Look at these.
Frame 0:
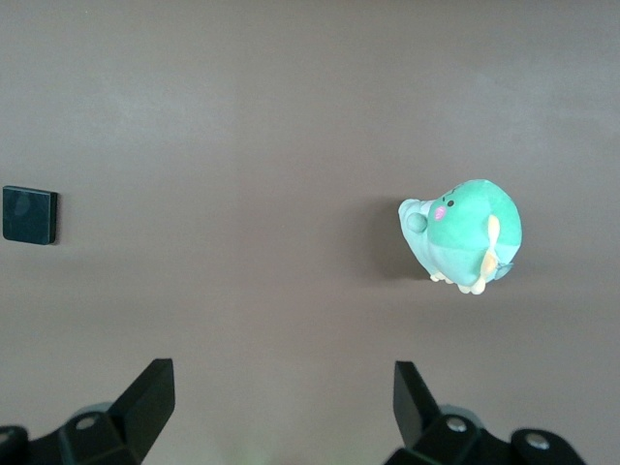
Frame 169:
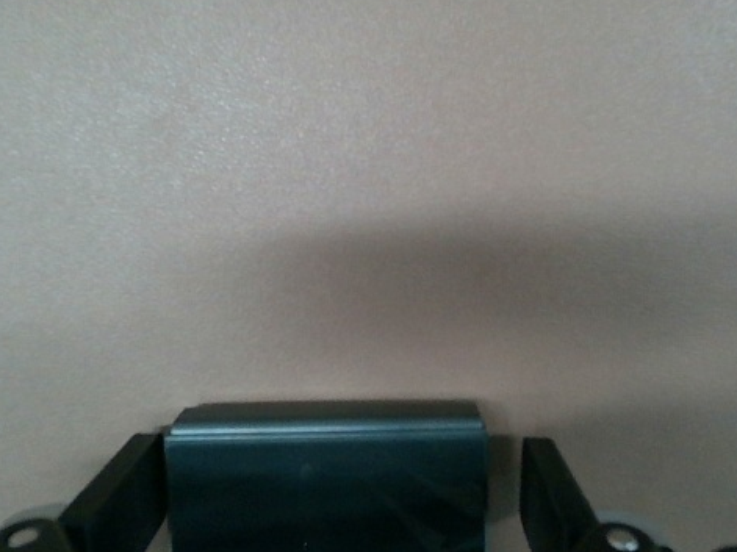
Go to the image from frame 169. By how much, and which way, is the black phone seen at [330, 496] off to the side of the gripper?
left by 0.2 cm
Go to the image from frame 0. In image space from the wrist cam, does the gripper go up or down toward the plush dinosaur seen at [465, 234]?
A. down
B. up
B
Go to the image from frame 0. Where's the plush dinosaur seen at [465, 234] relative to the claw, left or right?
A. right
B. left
A
